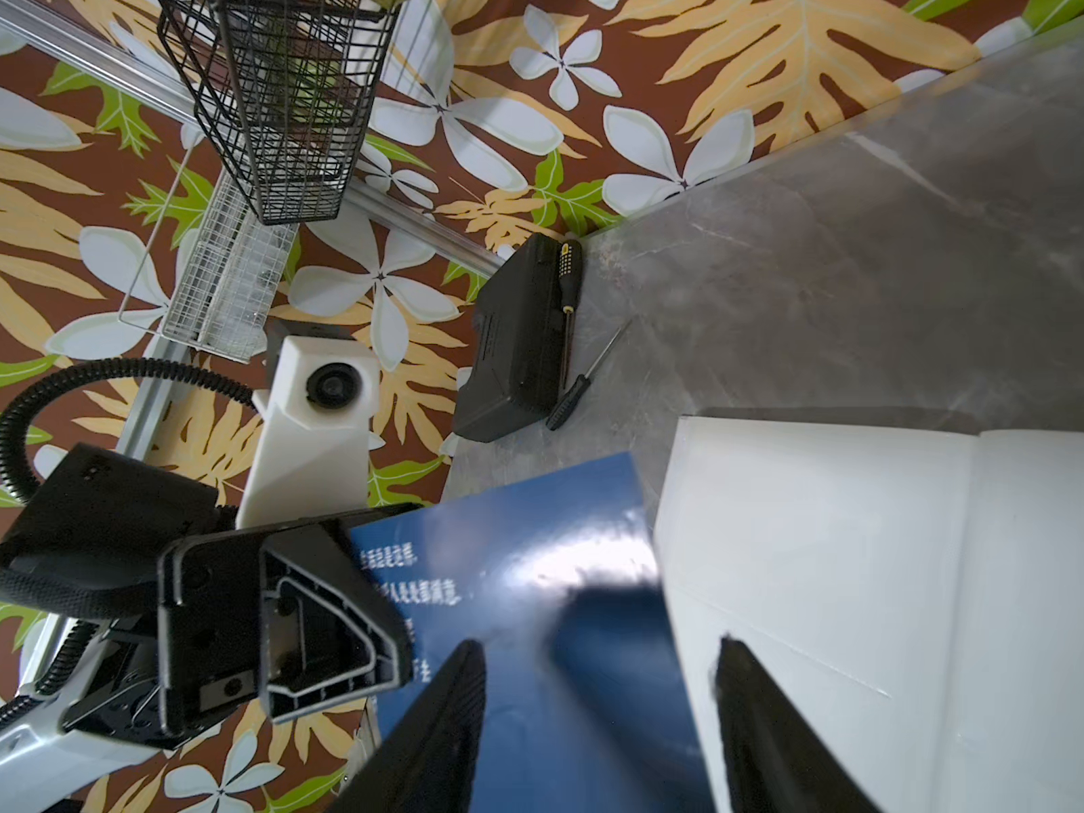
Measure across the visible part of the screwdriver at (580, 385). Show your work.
Physical size ≈ 14.8 cm
Endpoints: (549, 429), (629, 319)
Size in the image = √((629 − 549)² + (429 − 319)²) = 136 px
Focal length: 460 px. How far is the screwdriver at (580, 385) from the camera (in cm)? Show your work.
Distance = focal length × physical size ÷ size in the image = 460 × 14.8 ÷ 136 = 50.1 cm
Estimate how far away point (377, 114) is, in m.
0.542
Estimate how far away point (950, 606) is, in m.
0.199
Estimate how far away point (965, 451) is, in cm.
21.0
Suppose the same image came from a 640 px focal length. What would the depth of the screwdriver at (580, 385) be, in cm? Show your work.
Distance = focal length × physical size ÷ size in the image = 640 × 14.8 ÷ 136 = 69.6 cm
